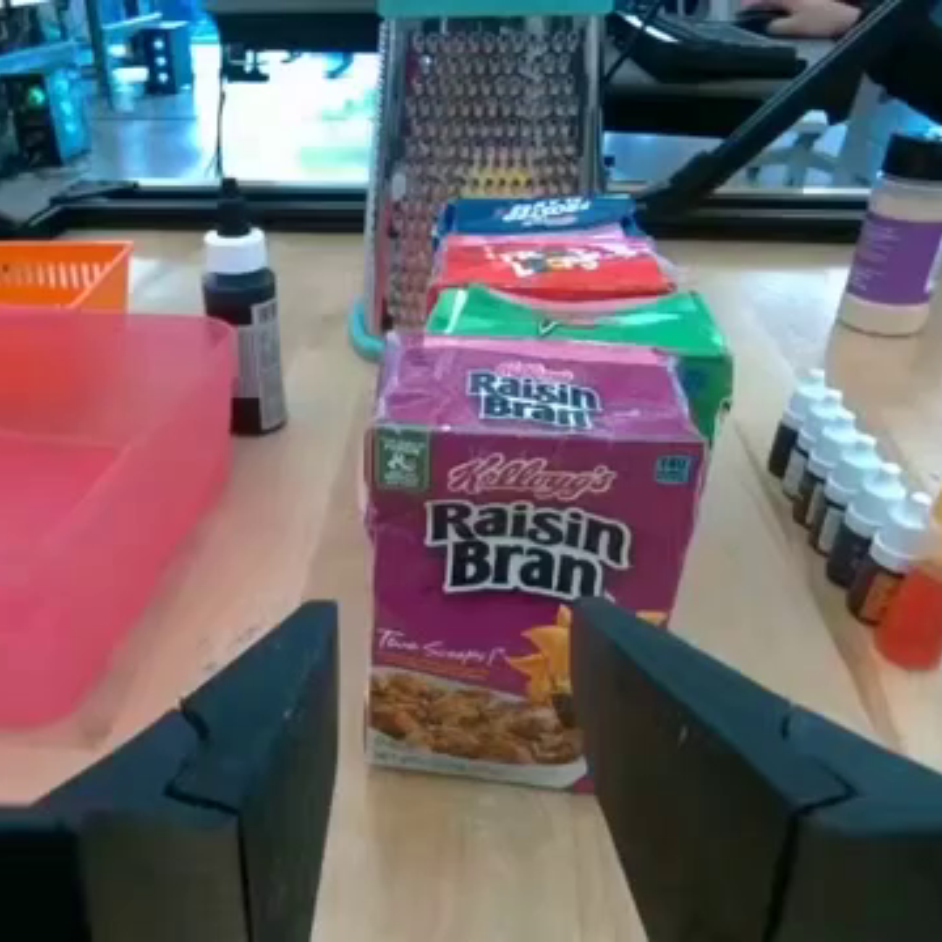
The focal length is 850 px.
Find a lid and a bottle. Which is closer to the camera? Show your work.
Lid: pixel (930, 155), depth ≈ 46.2 cm
Bottle: pixel (239, 283), depth ≈ 37.5 cm
Comparison: 37.5 < 46.2
Answer: bottle
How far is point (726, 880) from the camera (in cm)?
6.8
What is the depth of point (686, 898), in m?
0.075
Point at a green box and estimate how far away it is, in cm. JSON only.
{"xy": [668, 323], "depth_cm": 22.0}
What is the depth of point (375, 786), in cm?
24.2
